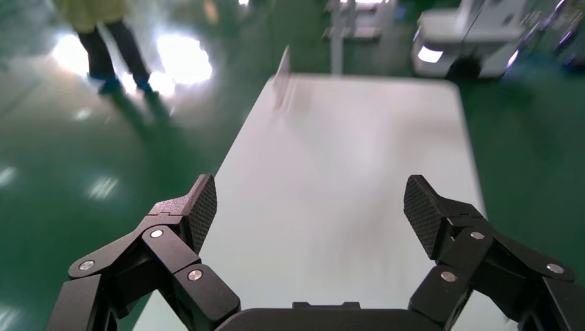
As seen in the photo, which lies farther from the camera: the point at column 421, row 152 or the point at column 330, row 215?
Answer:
the point at column 421, row 152
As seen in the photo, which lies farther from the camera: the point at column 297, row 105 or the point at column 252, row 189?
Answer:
the point at column 297, row 105
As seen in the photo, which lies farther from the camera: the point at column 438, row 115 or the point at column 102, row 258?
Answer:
the point at column 438, row 115
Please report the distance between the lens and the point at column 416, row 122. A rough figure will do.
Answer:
75 centimetres
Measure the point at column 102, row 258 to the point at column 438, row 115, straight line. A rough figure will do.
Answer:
82 centimetres
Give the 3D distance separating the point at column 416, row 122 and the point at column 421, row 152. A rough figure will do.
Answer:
11 centimetres
